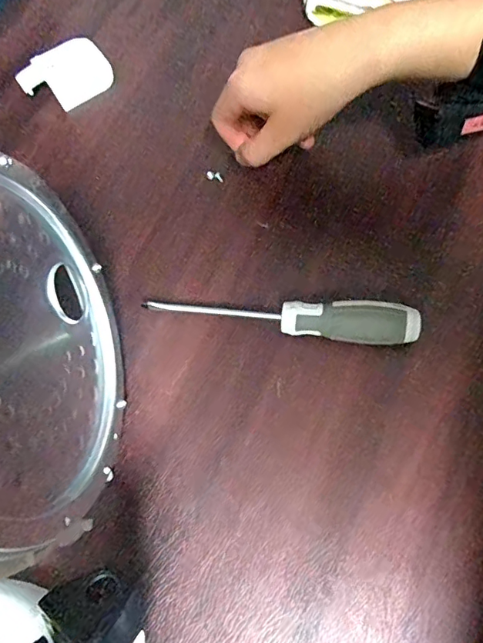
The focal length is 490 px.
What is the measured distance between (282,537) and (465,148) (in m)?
0.32

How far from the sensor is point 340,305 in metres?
0.32

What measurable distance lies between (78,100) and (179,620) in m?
0.43

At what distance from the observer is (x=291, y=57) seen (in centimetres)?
31.0

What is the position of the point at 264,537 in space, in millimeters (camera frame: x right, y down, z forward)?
(14, 128, 288)

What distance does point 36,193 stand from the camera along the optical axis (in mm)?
268

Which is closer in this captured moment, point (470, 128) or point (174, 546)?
point (174, 546)

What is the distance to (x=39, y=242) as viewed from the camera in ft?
0.88

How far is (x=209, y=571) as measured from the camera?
0.932ft

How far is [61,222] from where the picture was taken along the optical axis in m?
0.29

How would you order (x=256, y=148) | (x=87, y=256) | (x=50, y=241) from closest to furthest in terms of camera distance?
(x=50, y=241) < (x=87, y=256) < (x=256, y=148)

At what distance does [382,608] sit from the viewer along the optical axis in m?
0.27

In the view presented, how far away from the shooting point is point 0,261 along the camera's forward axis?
23.3 cm

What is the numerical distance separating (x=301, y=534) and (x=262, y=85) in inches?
11.12

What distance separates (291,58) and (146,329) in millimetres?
204

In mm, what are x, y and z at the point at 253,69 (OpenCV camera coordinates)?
(8, -166, 320)

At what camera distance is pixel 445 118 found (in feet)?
1.19

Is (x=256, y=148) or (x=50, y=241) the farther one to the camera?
(x=256, y=148)

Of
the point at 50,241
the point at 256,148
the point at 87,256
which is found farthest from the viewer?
the point at 256,148

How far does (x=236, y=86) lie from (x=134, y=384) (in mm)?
215

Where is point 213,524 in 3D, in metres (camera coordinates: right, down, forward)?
(-0.017, 0.122, 0.292)

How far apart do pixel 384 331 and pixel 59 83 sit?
0.37 meters

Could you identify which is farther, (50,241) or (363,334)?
(363,334)
